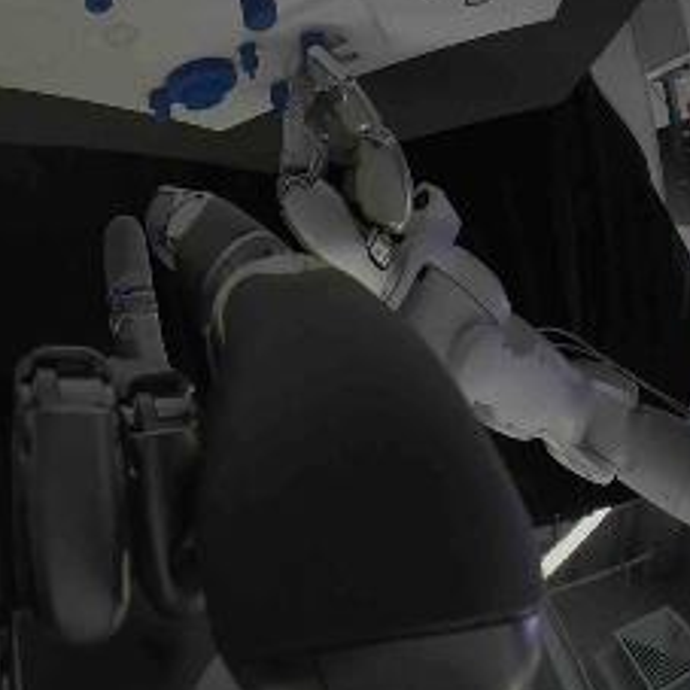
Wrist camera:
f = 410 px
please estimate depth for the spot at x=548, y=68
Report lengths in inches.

19.0 inches

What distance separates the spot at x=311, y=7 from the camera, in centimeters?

24.7 centimeters

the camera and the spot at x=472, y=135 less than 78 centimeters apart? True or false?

false

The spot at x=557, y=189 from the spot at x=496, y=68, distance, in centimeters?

89.6 centimeters

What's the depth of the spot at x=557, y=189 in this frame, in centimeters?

120.7 centimeters

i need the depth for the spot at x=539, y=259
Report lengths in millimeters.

1223 millimeters

